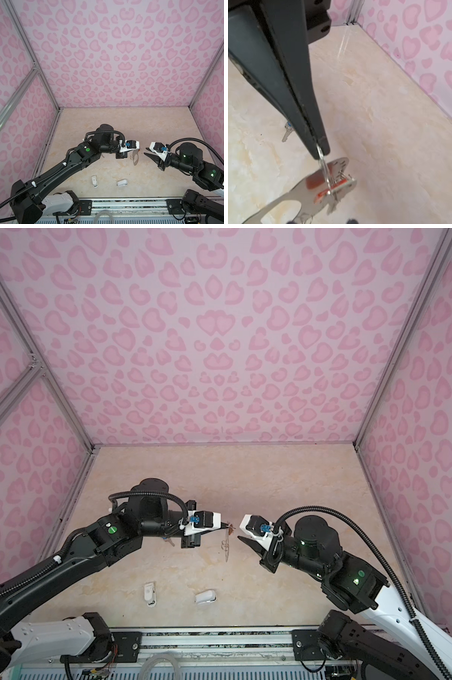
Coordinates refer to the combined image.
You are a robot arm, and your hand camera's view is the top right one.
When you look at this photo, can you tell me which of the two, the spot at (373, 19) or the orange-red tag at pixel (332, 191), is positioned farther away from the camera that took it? spot at (373, 19)
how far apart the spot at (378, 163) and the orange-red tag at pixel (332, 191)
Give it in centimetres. 37.6
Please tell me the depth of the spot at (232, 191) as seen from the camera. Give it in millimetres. 367
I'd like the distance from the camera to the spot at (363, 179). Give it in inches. 18.0
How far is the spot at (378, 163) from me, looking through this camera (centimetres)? 49.3
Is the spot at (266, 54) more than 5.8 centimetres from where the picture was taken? Yes.
